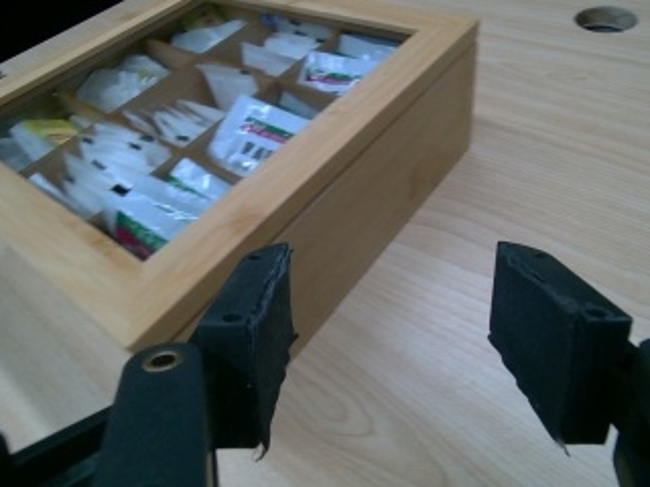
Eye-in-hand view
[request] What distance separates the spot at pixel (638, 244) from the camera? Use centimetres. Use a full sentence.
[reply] The spot at pixel (638, 244) has a depth from the camera of 22.2 centimetres.
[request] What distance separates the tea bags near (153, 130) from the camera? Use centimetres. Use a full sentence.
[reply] The tea bags near (153, 130) has a depth from the camera of 24.4 centimetres.
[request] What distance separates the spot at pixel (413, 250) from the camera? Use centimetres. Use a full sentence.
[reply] The spot at pixel (413, 250) has a depth from the camera of 24.8 centimetres.
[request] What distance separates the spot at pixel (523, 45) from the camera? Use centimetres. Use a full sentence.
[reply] The spot at pixel (523, 45) has a depth from the camera of 36.1 centimetres.
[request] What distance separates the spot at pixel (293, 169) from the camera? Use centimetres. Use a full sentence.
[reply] The spot at pixel (293, 169) has a depth from the camera of 17.5 centimetres.
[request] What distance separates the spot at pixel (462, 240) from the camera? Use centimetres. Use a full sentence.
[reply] The spot at pixel (462, 240) has a depth from the camera of 24.6 centimetres.
